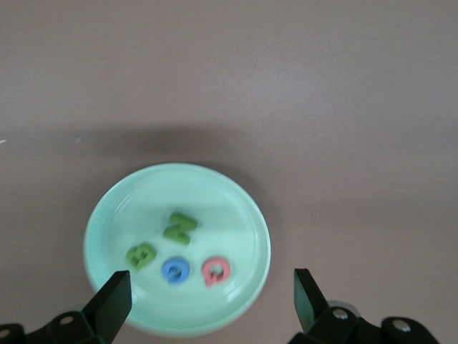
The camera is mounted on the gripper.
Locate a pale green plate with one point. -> (143, 201)
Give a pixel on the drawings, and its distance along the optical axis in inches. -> This photo doesn't show any drawings.
